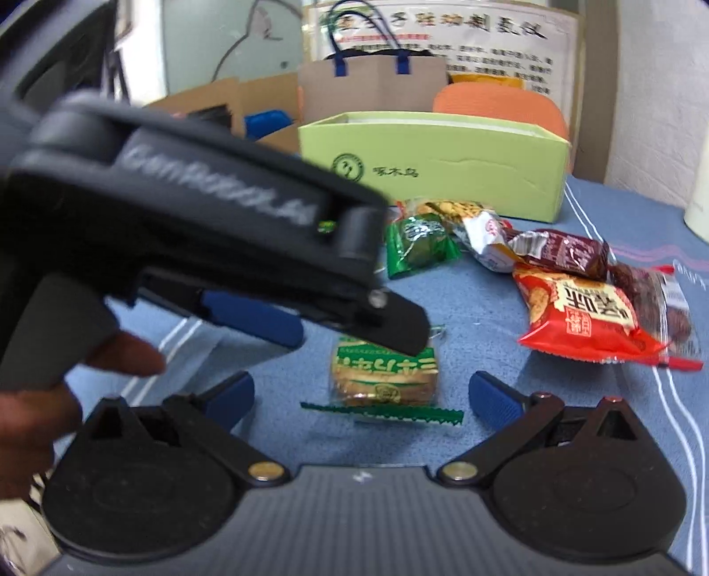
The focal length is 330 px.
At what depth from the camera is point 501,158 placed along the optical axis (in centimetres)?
28.7

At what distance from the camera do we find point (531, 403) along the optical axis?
8.6 cm

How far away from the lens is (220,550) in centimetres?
3.3

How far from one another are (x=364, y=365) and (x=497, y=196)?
0.821 feet

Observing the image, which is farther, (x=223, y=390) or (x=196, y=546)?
(x=223, y=390)

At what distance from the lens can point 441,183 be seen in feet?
1.053

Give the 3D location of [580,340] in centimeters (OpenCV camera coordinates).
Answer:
(10.0, 2.1, 13.0)

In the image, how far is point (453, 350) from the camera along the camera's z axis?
17.9 centimetres

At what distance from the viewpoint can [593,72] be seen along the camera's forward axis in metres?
0.717

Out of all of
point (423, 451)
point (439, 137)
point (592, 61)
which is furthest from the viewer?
point (592, 61)

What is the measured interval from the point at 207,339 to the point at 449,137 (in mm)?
276

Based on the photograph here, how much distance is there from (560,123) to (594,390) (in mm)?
776

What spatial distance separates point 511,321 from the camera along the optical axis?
0.194 metres

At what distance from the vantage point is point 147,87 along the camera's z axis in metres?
1.237

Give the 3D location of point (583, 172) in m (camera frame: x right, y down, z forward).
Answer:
(0.789, -0.440, 0.951)

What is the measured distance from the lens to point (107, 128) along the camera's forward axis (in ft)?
0.130

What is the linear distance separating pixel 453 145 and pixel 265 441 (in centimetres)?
29.7

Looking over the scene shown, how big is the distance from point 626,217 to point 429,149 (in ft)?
0.955

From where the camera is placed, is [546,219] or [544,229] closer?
[544,229]

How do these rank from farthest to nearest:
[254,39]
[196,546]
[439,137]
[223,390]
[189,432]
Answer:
[254,39]
[439,137]
[223,390]
[189,432]
[196,546]

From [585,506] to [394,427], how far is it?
11.0cm

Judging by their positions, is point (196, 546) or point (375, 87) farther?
point (375, 87)

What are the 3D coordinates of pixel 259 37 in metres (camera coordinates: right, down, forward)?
(-0.437, -1.053, 1.005)
